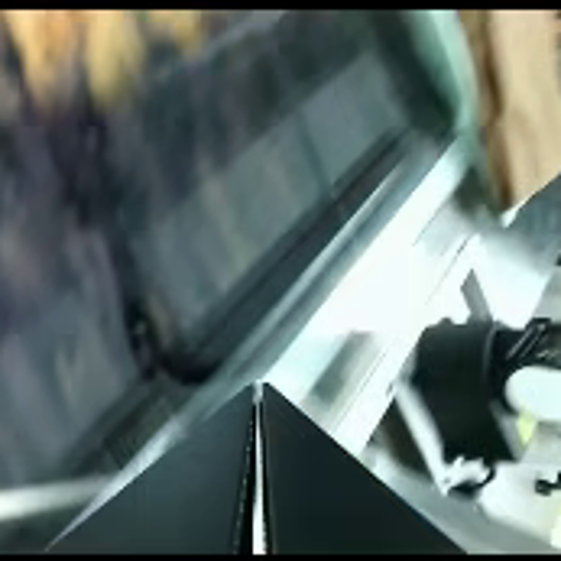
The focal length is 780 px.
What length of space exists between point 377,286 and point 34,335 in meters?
0.371

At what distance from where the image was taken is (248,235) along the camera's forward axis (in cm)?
60.5

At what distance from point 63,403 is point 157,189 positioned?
0.161 m

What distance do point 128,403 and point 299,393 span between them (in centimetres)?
17.0

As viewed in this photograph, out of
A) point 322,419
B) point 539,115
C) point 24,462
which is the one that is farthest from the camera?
point 539,115

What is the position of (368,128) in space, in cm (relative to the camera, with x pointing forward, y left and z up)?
(75.7, -8.4, 14.7)

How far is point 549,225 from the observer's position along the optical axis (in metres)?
1.095

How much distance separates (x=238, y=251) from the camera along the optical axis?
1.952 feet

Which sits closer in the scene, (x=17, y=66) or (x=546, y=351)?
(x=17, y=66)

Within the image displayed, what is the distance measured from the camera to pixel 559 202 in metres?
1.133

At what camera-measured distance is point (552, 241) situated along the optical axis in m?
1.096

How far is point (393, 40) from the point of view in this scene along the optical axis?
2.658 feet

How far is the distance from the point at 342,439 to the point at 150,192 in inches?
10.40

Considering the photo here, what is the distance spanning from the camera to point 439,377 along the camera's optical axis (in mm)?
718

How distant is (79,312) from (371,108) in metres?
0.406

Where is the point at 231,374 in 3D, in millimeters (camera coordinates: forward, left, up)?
(582, 36, -71)

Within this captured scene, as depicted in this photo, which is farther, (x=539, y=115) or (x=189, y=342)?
(x=539, y=115)

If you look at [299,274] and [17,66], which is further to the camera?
[299,274]

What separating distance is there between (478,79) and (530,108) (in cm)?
10.3

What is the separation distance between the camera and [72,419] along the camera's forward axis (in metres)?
0.464

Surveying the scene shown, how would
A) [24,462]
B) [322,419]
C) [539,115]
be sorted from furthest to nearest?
[539,115]
[322,419]
[24,462]

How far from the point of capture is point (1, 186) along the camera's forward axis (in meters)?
0.436

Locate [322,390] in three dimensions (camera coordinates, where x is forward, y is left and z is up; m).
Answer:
(0.651, -0.035, -0.092)
